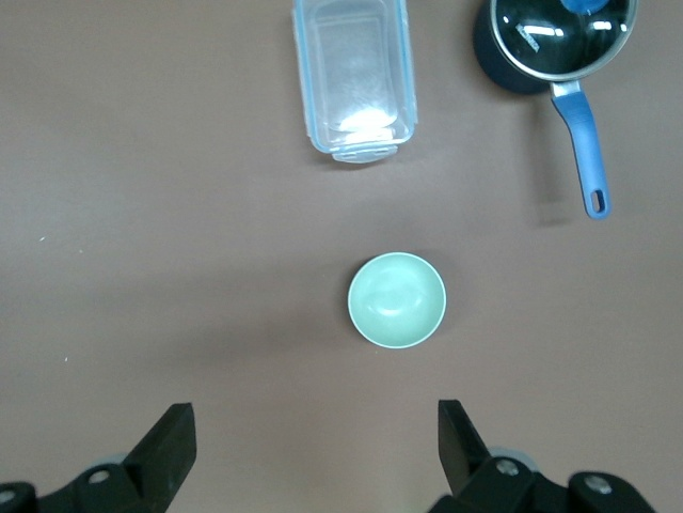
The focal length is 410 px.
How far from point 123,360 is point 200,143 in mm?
357

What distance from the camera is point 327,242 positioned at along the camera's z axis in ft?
2.02

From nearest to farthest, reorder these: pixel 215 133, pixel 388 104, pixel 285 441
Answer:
pixel 388 104 → pixel 215 133 → pixel 285 441

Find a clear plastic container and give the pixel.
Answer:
(354, 81)

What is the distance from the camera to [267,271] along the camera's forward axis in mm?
622

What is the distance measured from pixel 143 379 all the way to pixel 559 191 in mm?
695

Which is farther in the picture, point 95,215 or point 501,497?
point 95,215

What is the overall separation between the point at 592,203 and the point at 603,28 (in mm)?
218

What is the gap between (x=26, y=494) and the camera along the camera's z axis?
0.321 feet

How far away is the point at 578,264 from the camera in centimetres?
61.3

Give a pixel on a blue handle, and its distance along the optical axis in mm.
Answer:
(585, 148), 516 mm

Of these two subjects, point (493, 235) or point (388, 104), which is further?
point (493, 235)

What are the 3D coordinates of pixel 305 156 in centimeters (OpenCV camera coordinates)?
(-5.6, -14.7, 59.8)

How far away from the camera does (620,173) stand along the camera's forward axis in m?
0.59

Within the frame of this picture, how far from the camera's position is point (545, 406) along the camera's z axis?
2.106ft

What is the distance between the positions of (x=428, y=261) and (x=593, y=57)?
330 mm

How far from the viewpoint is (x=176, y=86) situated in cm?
58.4

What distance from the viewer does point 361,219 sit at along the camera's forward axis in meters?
0.61

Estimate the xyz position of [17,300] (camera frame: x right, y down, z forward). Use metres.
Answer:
(-0.503, 0.066, 0.630)
